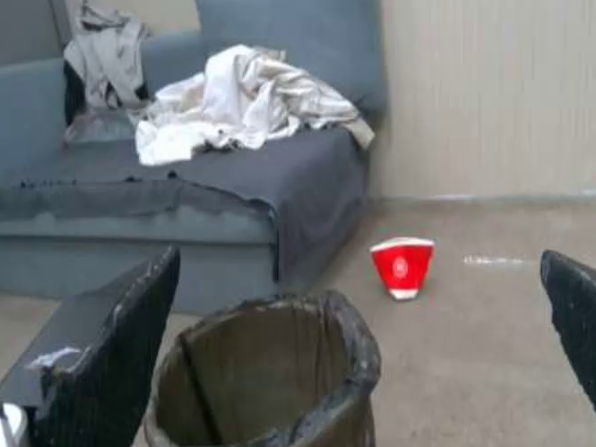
1. depth check: the spot at <227, 204> vs the spot at <62, 267>, which is farther
the spot at <62, 267>
2. What distance is the spot at <428, 246> from the camera at? I need it in feet.
3.4 feet
3. what is distance of the spot at <179, 67> to the camera
I need it in feet.
5.5 feet
4. The spot at <485, 21> — depth? I need it in feet.
4.5 feet
5. hey which is further back, the spot at <70, 80> or the spot at <428, 141>
the spot at <70, 80>
6. The spot at <428, 141> from the spot at <70, 80>, distance? I need it in feet.
4.8 feet
